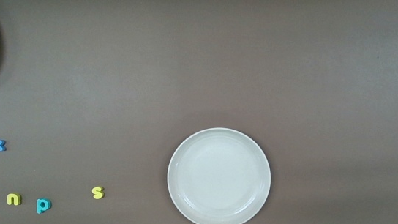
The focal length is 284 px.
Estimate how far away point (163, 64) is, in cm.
54.1
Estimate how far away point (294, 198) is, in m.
0.562
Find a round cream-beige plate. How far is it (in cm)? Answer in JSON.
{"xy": [219, 178], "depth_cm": 56.1}
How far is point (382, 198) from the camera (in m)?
0.553
